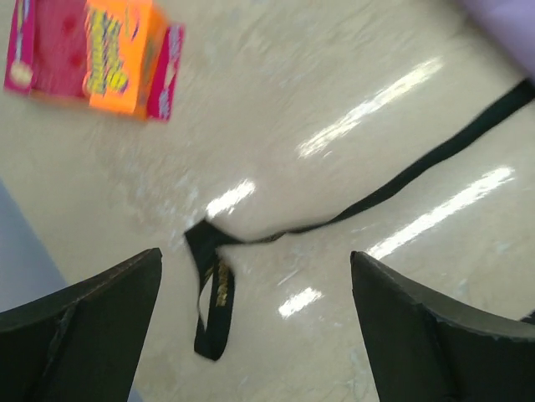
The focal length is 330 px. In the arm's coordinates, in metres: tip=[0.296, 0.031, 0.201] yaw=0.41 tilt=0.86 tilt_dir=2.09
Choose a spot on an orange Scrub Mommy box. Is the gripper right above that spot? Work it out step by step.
Orange Scrub Mommy box: at (106, 54)
Going straight down, the gripper lands at: (284, 229)
Offset right in the image ≈ -0.166 m
Offset up in the image ≈ 0.167 m
Image right, in the arm's axes = (cos(yaw), sin(yaw)) = (cos(0.41), sin(0.41)) = (0.917, 0.399)
Image up, in the arm's axes = (-sin(yaw), cos(yaw)) = (-0.399, 0.917)
Move = offset right × image right + offset up × image up = -0.166 × (0.917, 0.399) + 0.167 × (-0.399, 0.917) = (-0.219, 0.087) m
New position = tip + move = (0.296, 0.031) + (-0.219, 0.087) = (0.077, 0.118) m
Length of the move = √((-0.219)² + 0.087²) = 0.236 m
Lined up (within 0.02 m)? 0.236 ≥ 0.02, so no
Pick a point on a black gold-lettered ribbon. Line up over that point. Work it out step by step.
Black gold-lettered ribbon: at (205, 238)
Going straight down, the gripper lands at: (284, 229)
Offset right in the image ≈ -0.081 m
Offset up in the image ≈ -0.009 m
Image right, in the arm's axes = (cos(yaw), sin(yaw)) = (cos(0.41), sin(0.41)) = (0.917, 0.399)
Image up, in the arm's axes = (-sin(yaw), cos(yaw)) = (-0.399, 0.917)
Move = offset right × image right + offset up × image up = -0.081 × (0.917, 0.399) + (-0.009) × (-0.399, 0.917) = (-0.071, -0.041) m
New position = tip + move = (0.296, 0.031) + (-0.071, -0.041) = (0.225, -0.010) m
Length of the move = √((-0.071)² + (-0.041)²) = 0.082 m
Already lined up (within 0.02 m)? 0.082 ≥ 0.02, so no
